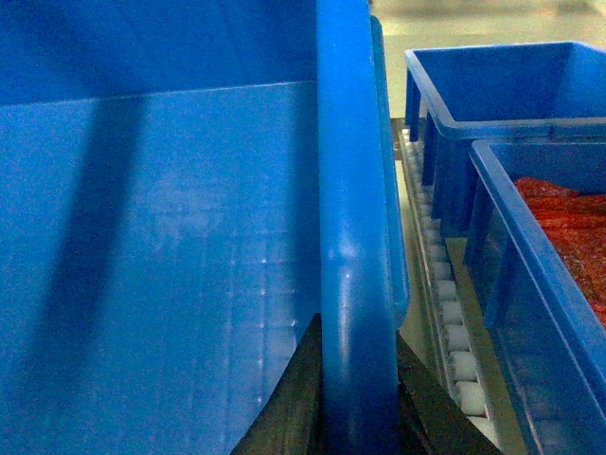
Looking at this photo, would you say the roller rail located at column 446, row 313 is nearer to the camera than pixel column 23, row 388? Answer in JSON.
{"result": false}
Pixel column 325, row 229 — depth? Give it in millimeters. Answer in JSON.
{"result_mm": 88}
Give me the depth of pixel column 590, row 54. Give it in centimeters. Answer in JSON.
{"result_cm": 72.0}
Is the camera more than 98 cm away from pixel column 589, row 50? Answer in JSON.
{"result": false}
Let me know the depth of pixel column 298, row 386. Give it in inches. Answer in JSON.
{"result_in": 2.8}
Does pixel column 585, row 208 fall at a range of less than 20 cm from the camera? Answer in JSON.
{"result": false}
